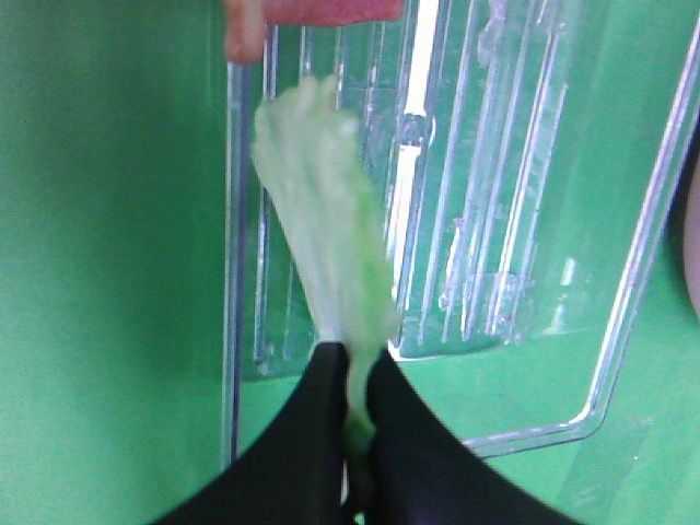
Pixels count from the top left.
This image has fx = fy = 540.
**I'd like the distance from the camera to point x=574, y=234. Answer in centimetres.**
approximately 22.6 cm

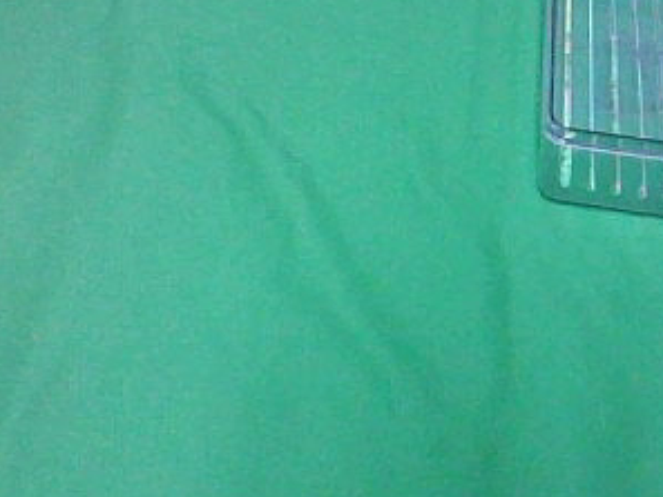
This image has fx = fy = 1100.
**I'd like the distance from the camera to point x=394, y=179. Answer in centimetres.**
approximately 45.6 cm

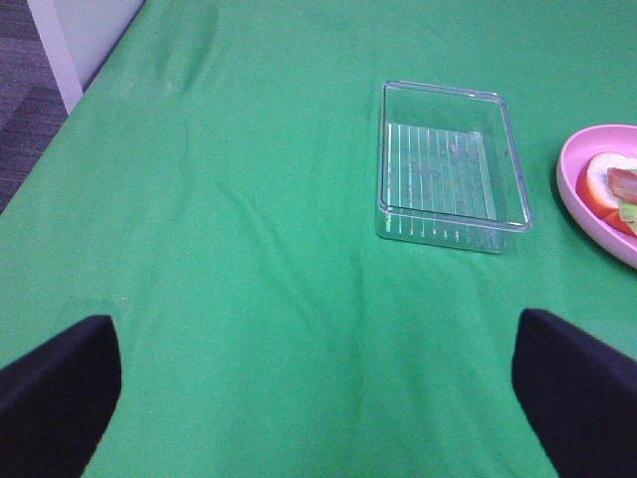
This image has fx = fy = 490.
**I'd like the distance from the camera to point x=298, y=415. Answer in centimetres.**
approximately 35.1 cm

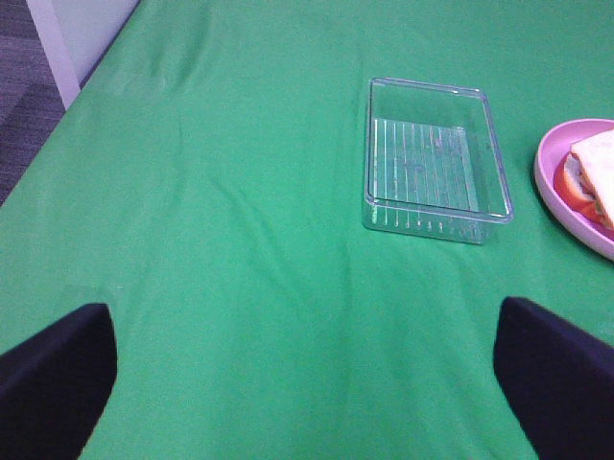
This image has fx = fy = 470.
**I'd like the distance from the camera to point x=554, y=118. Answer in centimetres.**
approximately 60.2 cm

